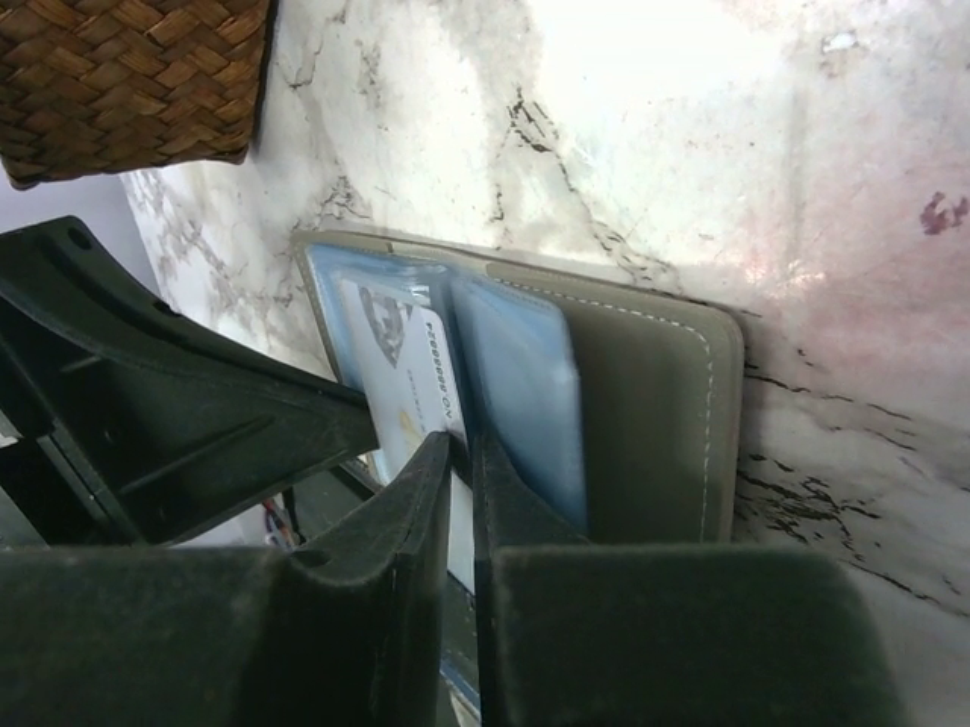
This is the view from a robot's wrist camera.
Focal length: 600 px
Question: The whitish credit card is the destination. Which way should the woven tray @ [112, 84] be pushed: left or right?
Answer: Right

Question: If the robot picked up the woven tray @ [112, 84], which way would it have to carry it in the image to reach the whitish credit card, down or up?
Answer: Down

